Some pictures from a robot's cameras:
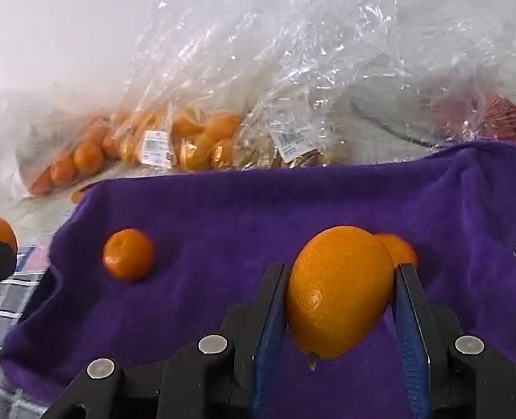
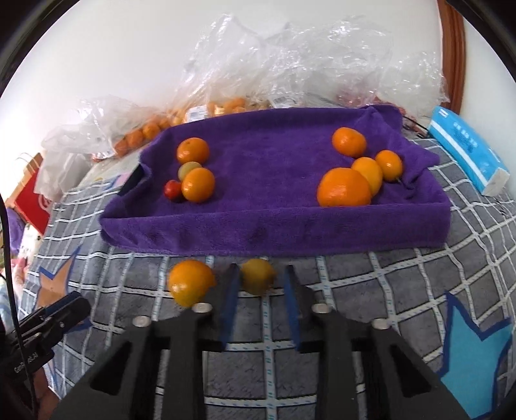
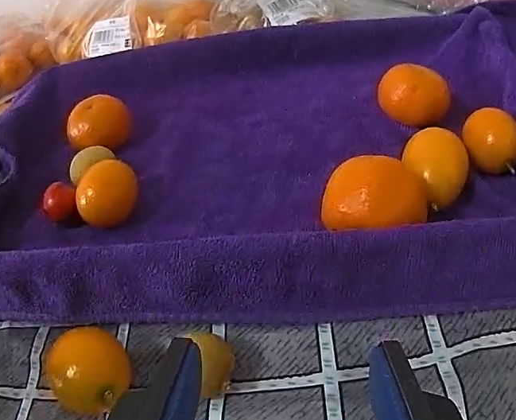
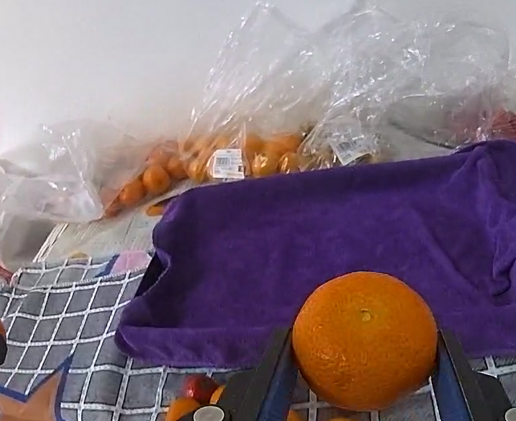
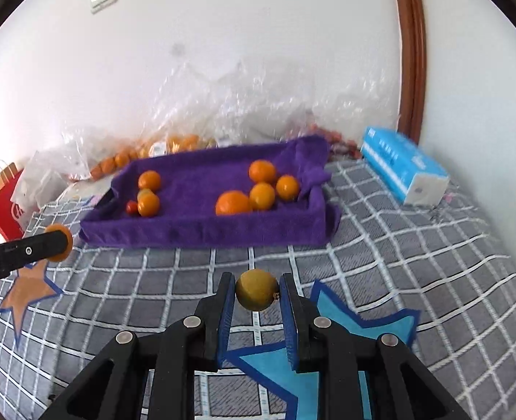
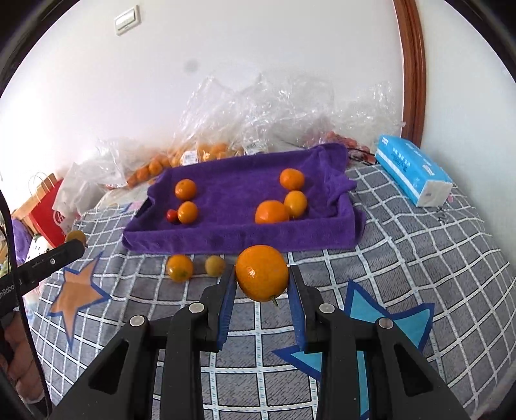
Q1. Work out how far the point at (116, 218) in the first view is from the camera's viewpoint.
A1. 13.1 inches

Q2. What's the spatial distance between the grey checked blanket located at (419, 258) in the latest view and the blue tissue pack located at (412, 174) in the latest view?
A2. 5.5 inches

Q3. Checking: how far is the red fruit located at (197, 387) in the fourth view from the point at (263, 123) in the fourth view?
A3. 13.1 inches

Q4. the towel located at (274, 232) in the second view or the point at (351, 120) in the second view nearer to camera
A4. The towel located at (274, 232) in the second view

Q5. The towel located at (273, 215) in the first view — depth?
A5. 11.8 inches

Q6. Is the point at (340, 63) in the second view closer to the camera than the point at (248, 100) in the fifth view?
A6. Yes

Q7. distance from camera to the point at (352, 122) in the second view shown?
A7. 9.6 inches

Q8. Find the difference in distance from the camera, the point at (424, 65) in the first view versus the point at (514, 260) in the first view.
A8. 2.4 inches

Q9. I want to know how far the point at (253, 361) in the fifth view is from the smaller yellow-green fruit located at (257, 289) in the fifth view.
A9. 3.0 inches

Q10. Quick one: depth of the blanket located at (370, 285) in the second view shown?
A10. 4.7 inches

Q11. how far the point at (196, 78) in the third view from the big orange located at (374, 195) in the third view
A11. 7.9 inches

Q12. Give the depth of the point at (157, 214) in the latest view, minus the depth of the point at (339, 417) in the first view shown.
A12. 5.5 inches

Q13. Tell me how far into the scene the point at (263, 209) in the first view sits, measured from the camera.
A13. 12.0 inches

